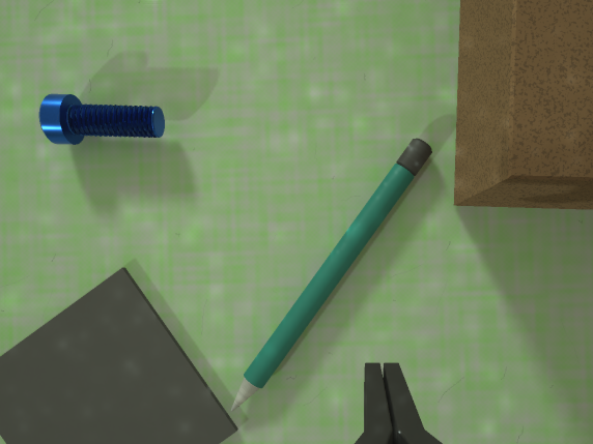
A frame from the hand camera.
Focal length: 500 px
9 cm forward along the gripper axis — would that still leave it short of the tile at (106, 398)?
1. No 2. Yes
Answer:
1
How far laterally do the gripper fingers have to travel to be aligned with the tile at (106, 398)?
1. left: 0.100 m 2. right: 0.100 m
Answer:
1
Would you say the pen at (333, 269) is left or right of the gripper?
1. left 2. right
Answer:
1
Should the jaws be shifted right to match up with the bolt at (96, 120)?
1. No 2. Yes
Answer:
1
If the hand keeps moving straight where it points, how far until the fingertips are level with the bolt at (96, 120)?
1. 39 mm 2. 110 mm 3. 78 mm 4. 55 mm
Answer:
3
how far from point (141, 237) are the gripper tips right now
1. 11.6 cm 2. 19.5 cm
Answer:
1
